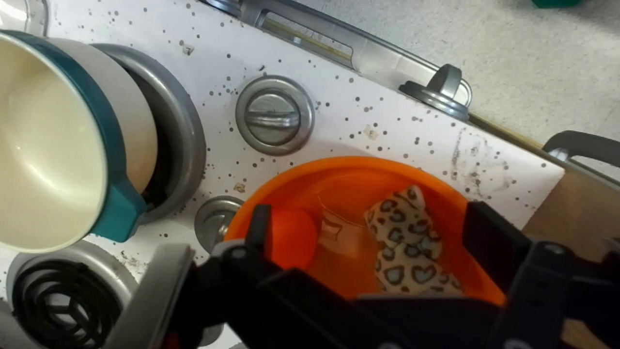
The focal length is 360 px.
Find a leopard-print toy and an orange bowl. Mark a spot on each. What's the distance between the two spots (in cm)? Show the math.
Leopard-print toy: at (407, 242), depth ≈ 19.5 cm
Orange bowl: at (339, 182), depth ≈ 22.3 cm
Offset in the image plane ≈ 4.8 cm
Depth offset = 22.3 - 19.5 = 2.8 cm
Distance = sqrt(offset in the image plane^2 + depth offset^2) = sqrt(4.8^2 + 2.8^2) = 5.6 cm
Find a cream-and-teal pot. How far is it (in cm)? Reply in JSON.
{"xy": [53, 136], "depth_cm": 24.9}
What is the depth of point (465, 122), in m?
0.225
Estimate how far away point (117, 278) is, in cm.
29.9
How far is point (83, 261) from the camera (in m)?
0.295
